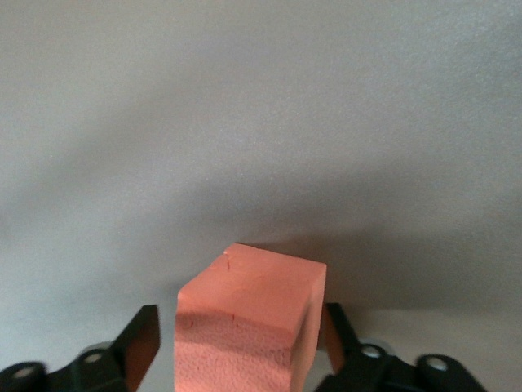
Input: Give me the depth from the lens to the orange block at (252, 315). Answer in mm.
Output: 120 millimetres
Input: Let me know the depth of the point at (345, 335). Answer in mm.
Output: 121 millimetres
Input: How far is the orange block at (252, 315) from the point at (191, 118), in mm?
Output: 114 millimetres
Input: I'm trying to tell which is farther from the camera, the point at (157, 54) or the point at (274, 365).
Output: The point at (157, 54)
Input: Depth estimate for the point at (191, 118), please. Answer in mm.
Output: 180 millimetres
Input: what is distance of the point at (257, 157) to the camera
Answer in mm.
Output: 176 millimetres
